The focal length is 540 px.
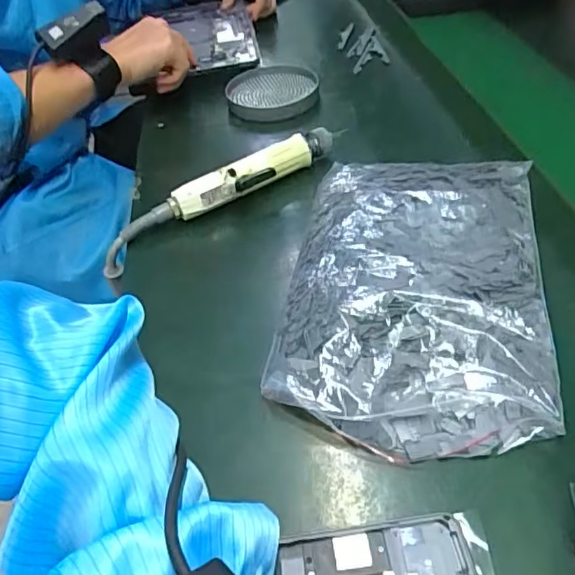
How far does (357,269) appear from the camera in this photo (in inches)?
16.11

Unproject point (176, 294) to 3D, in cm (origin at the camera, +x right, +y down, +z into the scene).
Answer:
(-9.1, 0.5, 44.4)

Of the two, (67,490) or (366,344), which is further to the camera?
(366,344)

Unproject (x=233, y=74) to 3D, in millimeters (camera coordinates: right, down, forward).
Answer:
(-72, -286, 702)

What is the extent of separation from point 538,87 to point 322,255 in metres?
0.367

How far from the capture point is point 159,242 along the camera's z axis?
1.633 ft

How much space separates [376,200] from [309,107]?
9.13 inches

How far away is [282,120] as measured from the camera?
63.2cm

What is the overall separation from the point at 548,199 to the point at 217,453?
35.0cm

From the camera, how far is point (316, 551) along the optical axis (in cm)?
27.6

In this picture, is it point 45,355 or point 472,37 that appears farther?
point 472,37

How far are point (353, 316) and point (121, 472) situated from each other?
0.632 feet

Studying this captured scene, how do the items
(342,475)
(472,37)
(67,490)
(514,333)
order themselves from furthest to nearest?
(472,37) → (514,333) → (342,475) → (67,490)

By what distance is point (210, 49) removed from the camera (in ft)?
2.450

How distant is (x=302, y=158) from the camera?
0.533 metres

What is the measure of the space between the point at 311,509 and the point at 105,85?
1.574ft

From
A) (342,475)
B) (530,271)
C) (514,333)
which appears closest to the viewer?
(342,475)

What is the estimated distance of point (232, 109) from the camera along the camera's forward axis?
64.7cm

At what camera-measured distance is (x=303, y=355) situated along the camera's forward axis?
369 millimetres

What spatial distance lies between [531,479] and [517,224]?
7.92 inches

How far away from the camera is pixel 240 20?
2.648 ft

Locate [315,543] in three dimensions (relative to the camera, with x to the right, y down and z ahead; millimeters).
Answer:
(14, 126, 278)

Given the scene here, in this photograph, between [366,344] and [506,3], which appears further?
[506,3]
